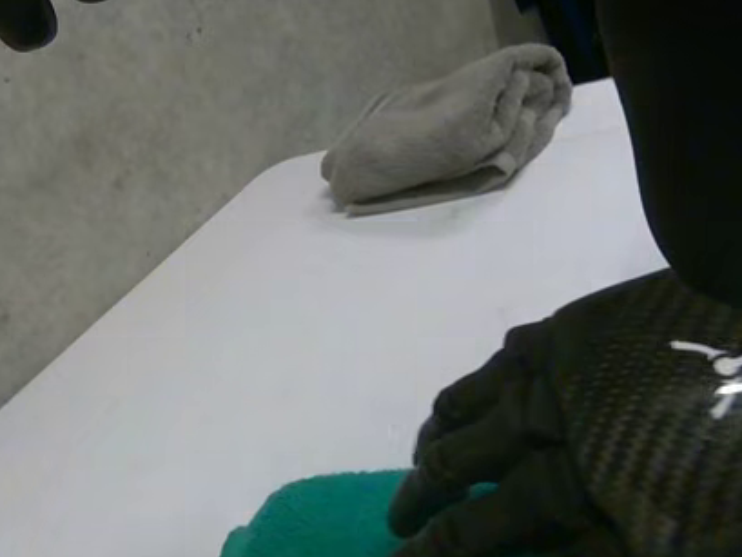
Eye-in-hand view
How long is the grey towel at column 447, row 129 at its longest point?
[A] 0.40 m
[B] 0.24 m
[B] 0.24 m
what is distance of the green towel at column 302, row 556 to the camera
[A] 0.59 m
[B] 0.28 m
[B] 0.28 m
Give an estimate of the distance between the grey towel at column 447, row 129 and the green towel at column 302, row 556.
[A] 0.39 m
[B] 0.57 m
[A] 0.39 m
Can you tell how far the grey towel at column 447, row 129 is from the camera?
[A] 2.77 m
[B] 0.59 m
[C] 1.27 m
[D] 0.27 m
[B] 0.59 m
